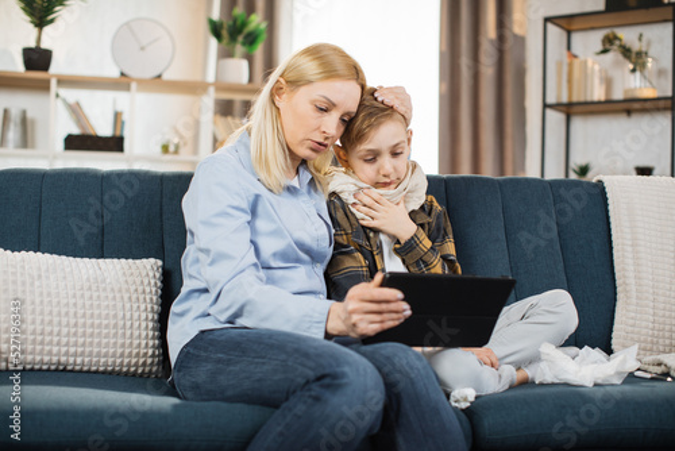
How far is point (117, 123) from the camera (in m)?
3.52
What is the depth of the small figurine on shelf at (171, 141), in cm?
359.4
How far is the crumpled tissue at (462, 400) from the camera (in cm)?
141.9
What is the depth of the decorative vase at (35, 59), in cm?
337.1
